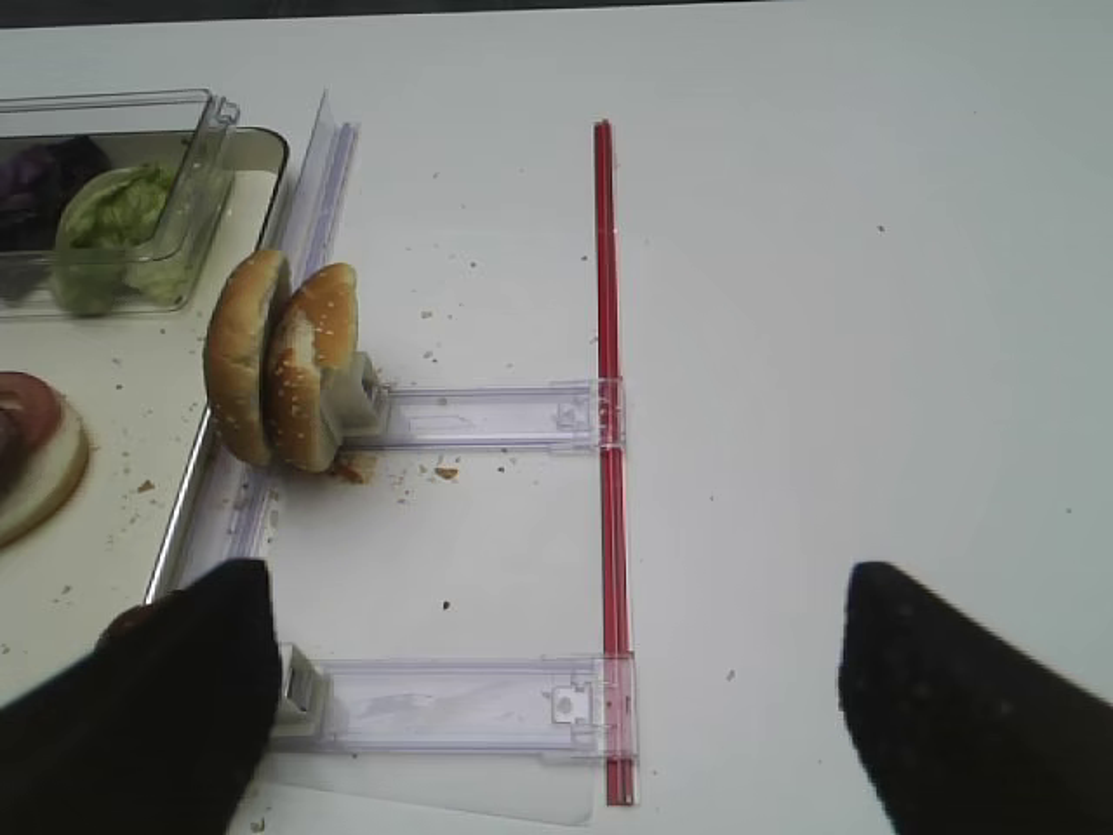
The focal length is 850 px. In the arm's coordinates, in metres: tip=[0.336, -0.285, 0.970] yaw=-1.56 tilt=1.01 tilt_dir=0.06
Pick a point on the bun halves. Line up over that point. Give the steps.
Bun halves: at (280, 360)
Spot straight below the gripper: below the image
Error right in the image ≈ -0.121 m
Error up in the image ≈ 0.165 m
Image right, in the arm's axes = (cos(yaw), sin(yaw)) = (cos(-1.56), sin(-1.56)) = (0.011, -1.000)
Image up, in the arm's axes = (-sin(yaw), cos(yaw)) = (1.000, 0.011)
Move = error right × image right + error up × image up = -0.121 × (0.011, -1.000) + 0.165 × (1.000, 0.011) = (0.164, 0.123) m
Goal = tip + move = (0.336, -0.285) + (0.164, 0.123) = (0.500, -0.162) m
Length of the move = √(0.164² + 0.123²) = 0.205 m
Already lined up (within 0.02 m)? 0.205 ≥ 0.02, so no
